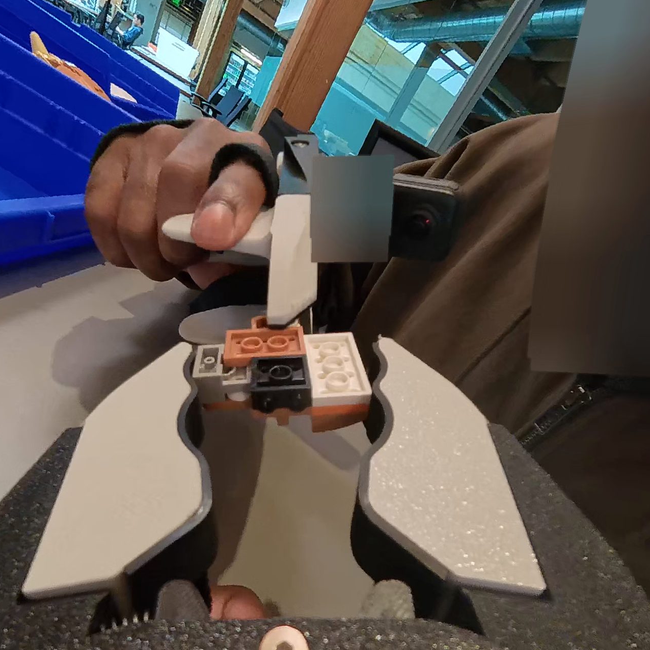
(1) please estimate depth for the spot at (410, 516)
Answer in a sentence.
Solution: Judging by eye, the spot at (410, 516) is 69 mm from the camera.
(2) Is it the case that the spot at (344, 96) lies farther from the camera than the spot at (303, 389)? Yes or no?
Solution: Yes.
(3) Which sits closer to the camera, the spot at (91, 551) or the spot at (557, 22), in this frame? Answer in a sentence.
Solution: In the depth comparison of the spot at (91, 551) and the spot at (557, 22), the closer one is the spot at (91, 551).
(4) What distance is the spot at (253, 481) from the camera at? Answer in a sentence.
Solution: The camera is separated from the spot at (253, 481) by 223 mm.
